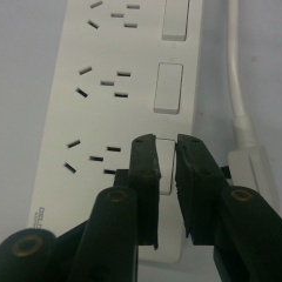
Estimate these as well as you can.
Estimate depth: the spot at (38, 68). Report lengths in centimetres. 18.3 cm
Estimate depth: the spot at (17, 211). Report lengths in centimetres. 16.7 cm
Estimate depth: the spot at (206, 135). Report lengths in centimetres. 16.2 cm
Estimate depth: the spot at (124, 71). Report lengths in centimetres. 14.9 cm
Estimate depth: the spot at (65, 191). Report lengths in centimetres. 14.1 cm
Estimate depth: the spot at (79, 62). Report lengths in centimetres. 15.3 cm
